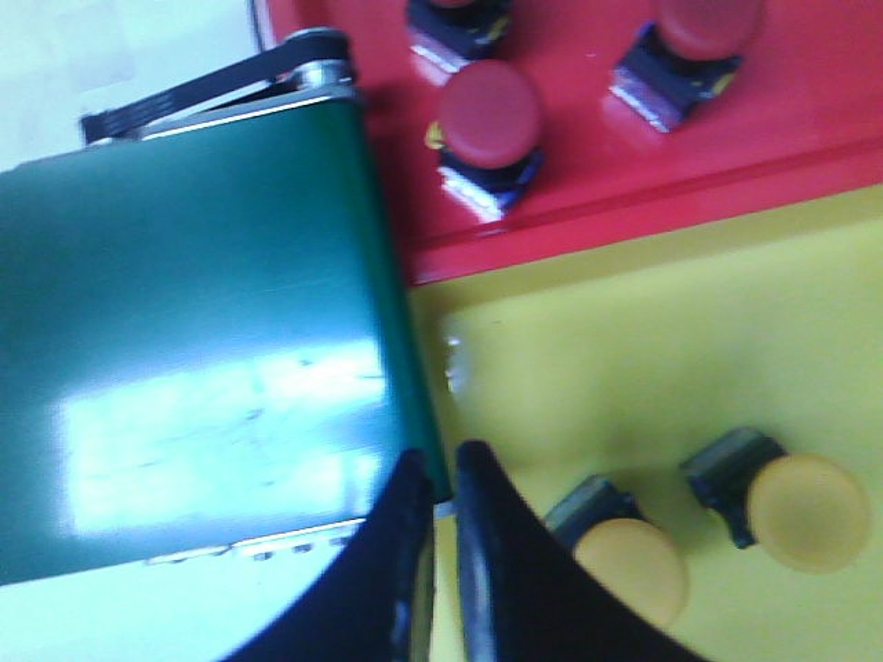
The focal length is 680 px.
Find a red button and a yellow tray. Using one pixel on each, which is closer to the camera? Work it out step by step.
Red button: at (489, 106), depth ≈ 23.5 cm
Yellow tray: at (609, 359), depth ≈ 30.2 cm
Compare the depths: 23.5 < 30.2
Closer: red button
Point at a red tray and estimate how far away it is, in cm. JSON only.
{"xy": [792, 134], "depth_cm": 30.1}
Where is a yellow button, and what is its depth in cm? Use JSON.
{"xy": [627, 555], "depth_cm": 22.5}
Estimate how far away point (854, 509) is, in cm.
22.1
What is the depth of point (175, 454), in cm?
24.1
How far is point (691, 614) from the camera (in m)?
0.29
